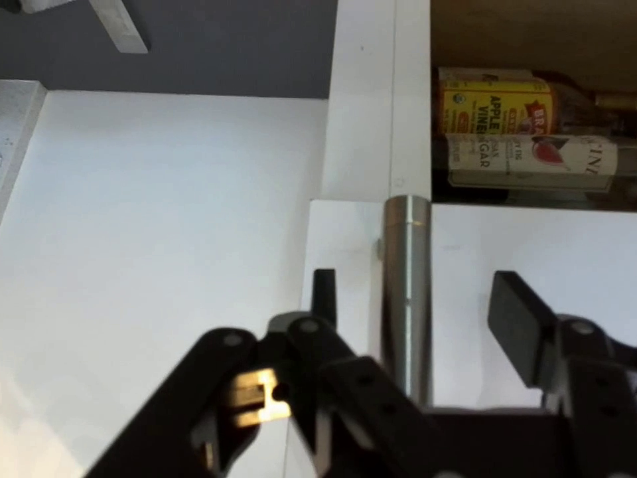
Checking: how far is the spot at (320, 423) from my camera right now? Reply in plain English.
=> I'd say 10.4 cm.
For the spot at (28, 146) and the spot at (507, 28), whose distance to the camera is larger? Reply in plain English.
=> Looks like the spot at (28, 146).
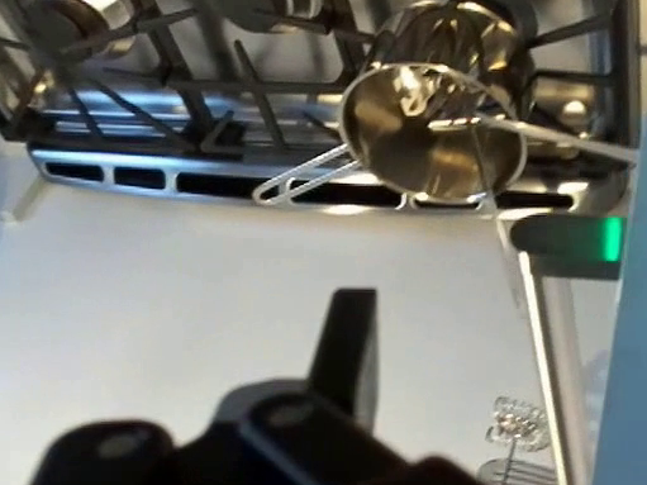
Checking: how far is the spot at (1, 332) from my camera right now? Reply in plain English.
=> I'd say 117.5 cm.
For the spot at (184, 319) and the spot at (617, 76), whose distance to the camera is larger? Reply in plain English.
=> Looks like the spot at (184, 319).
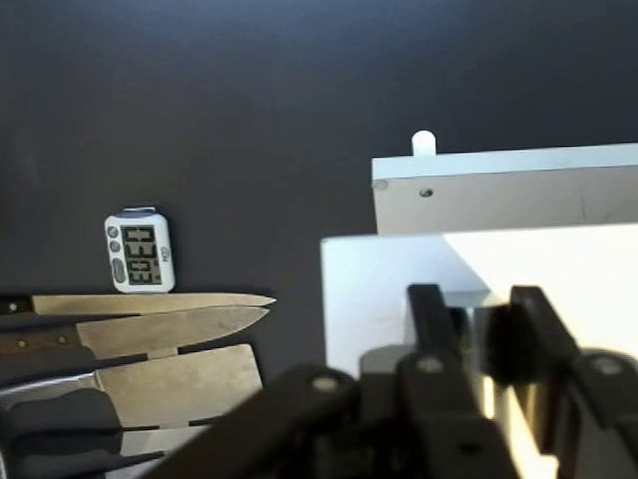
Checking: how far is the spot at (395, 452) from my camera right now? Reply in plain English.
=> I'd say 12.2 cm.
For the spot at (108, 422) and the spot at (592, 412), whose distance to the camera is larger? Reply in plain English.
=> Looks like the spot at (108, 422).
